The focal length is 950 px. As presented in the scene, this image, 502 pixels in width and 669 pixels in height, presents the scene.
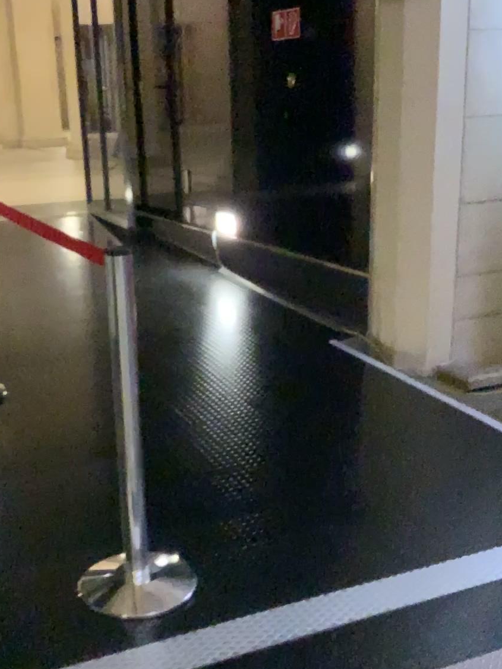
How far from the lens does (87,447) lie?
3.64 metres

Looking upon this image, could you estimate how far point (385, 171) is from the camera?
477 centimetres

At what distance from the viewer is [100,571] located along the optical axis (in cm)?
283

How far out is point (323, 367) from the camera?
15.1 feet

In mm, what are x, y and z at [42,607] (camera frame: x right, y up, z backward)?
(-594, -779, -2651)

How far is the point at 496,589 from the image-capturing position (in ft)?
9.15

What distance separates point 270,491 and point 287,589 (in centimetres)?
64

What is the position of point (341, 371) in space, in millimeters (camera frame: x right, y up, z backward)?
(428, -179, -4560)

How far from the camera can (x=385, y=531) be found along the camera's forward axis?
10.2 ft

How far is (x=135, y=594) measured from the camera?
271cm

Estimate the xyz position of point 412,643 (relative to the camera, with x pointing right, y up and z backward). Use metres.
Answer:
(0.43, -0.83, -2.53)

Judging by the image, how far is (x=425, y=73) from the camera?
452cm

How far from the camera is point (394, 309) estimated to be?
15.9 feet
